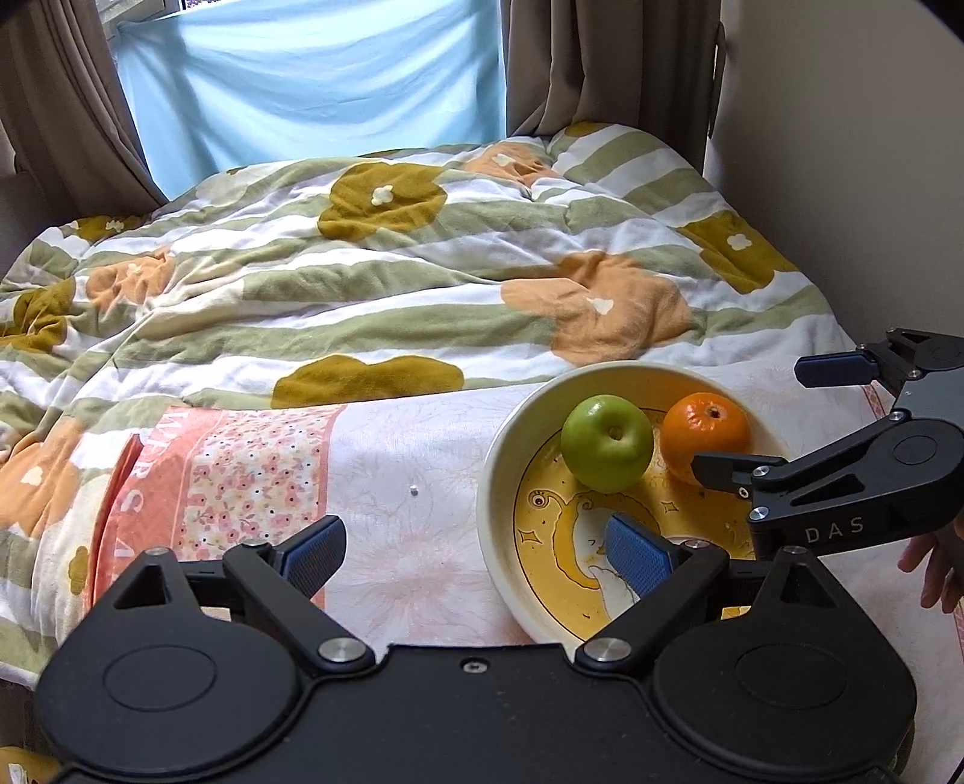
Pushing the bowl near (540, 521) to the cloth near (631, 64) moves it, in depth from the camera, farther
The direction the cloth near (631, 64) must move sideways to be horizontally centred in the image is left.
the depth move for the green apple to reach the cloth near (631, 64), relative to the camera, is farther
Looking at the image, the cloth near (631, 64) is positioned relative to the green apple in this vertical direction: up.
